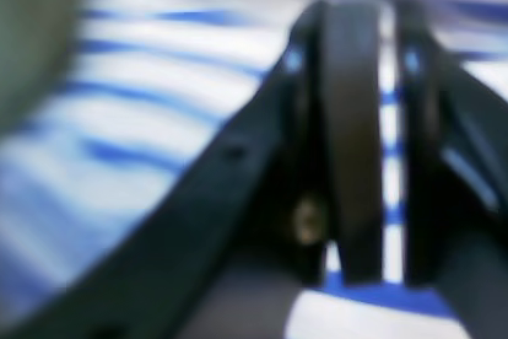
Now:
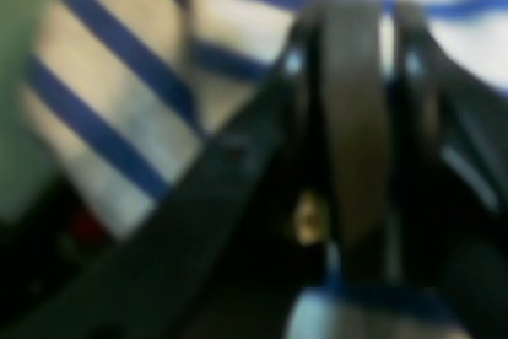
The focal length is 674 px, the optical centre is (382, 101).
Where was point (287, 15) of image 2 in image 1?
hidden
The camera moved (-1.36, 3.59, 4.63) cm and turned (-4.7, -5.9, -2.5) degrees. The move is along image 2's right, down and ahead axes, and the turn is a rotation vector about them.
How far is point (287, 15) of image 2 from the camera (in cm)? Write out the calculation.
Match in image 1: hidden, so can't triangulate
Estimated depth ≈ 18.7 cm
